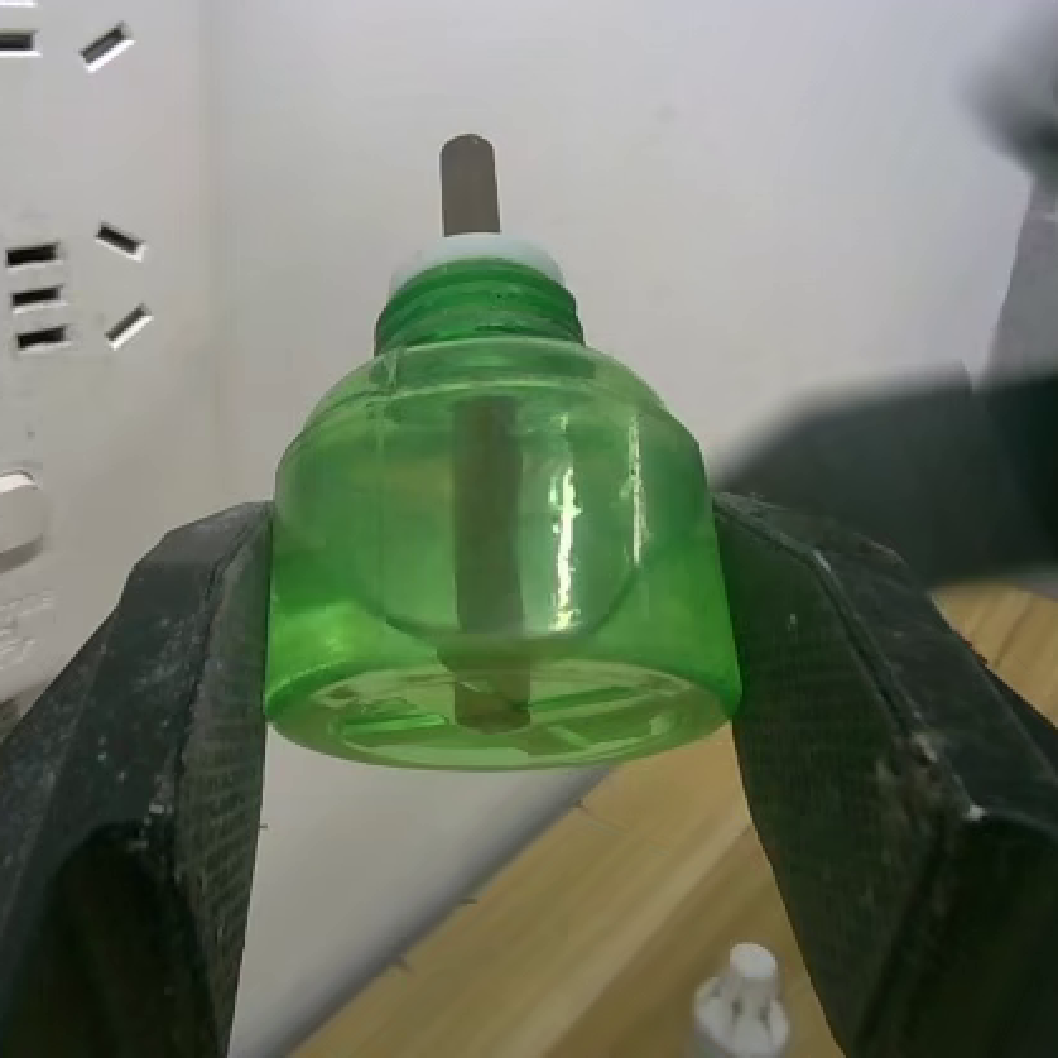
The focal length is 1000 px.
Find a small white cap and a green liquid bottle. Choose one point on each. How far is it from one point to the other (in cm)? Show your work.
Small white cap: at (453, 248), depth ≈ 10.8 cm
Green liquid bottle: at (498, 592), depth ≈ 8.1 cm
Difference across the image ≈ 3.3 cm
Depth difference = 10.8 - 8.1 = 2.7 cm
Total distance = √(difference across the image² + depth difference²) = √(3.3² + 2.7²) = 4.3 cm
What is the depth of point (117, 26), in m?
0.154
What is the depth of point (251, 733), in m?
0.080
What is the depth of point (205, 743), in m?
0.065
